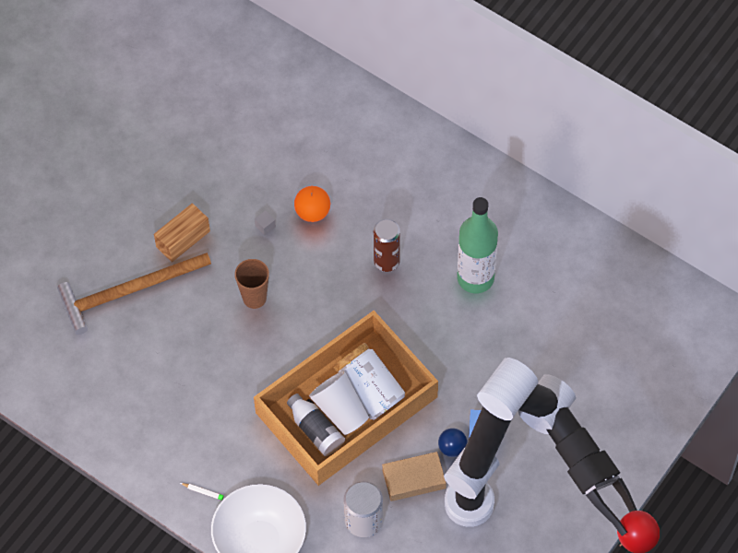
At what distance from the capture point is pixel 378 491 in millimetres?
4441

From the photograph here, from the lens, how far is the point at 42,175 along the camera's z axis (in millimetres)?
4895

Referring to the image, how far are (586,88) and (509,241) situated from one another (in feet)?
1.443

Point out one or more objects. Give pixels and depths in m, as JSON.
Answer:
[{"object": "cup", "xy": [340, 403], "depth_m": 4.509}, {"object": "can", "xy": [363, 509], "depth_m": 4.425}]

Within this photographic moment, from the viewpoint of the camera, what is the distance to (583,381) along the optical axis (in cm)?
466.5

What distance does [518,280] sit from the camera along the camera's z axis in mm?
4770

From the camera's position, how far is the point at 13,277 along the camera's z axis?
4.784 metres

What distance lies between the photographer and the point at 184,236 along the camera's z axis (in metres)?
4.761

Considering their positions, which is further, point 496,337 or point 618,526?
point 496,337

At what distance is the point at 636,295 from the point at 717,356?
20.6cm

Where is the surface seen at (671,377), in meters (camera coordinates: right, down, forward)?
(0.599, 0.200, 4.667)

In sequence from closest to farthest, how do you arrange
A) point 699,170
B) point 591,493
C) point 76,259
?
1. point 591,493
2. point 699,170
3. point 76,259

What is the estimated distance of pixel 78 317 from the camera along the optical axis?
471.2 centimetres

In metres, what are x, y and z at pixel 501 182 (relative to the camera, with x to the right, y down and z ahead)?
(0.274, -0.196, 4.877)

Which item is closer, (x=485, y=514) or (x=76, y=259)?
(x=485, y=514)

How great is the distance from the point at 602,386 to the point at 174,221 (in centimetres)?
92.5

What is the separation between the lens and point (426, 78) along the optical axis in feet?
15.979

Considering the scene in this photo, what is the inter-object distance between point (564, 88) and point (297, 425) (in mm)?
838
